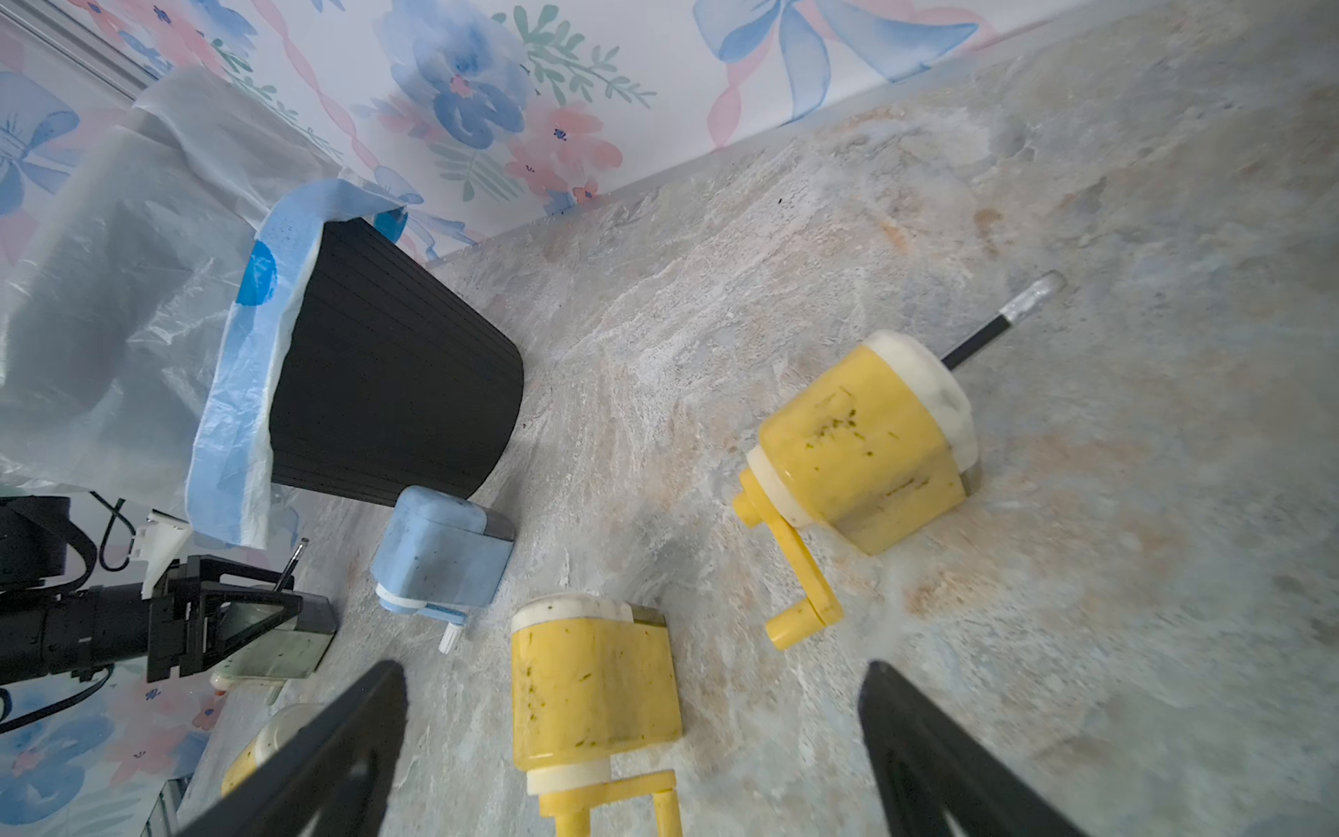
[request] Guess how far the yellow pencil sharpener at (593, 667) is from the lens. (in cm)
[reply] Approx. 20.3 cm
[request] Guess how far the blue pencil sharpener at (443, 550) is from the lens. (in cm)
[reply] Approx. 31.8 cm
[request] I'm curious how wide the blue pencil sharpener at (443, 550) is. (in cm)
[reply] Approx. 8.6 cm
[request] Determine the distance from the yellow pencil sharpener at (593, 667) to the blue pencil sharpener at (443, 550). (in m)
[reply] Approx. 0.162 m
